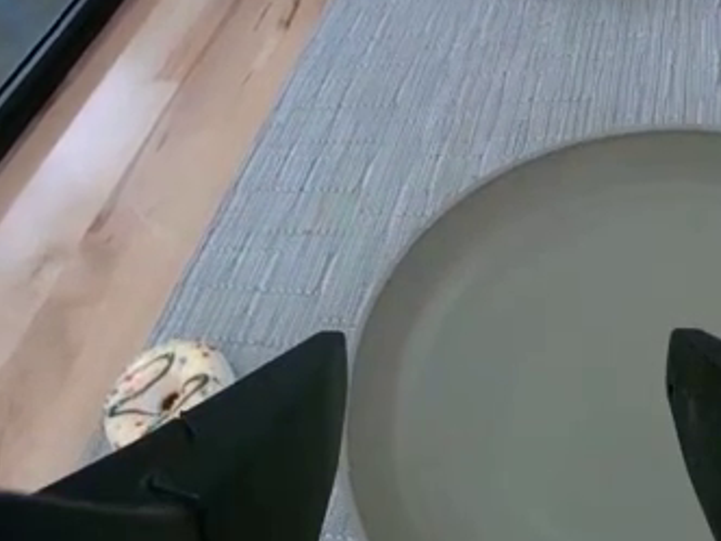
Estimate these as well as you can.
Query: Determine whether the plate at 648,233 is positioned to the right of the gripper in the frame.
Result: yep
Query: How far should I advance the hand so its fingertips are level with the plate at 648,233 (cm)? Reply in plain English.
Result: Counting only the direction the gripper points, the plate at 648,233 is ahead of the jaw tips by 15.0 cm.
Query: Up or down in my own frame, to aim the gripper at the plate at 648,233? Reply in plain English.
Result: For pointing at the plate at 648,233, the required vertical shift in the gripper's frame is down.
